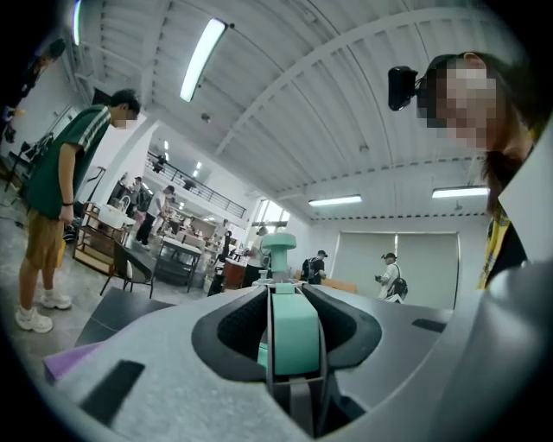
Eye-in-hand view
The point at column 283, row 206 lies at roughly 13.0 ft from the camera.
Of the point at column 331, row 277 and the point at column 245, row 142, the one with the larger depth is the point at column 331, row 277.
The camera depth at the point at column 169, row 243 is 5.8 ft.
The camera is separated from the point at column 388, row 125 by 3.8 ft.
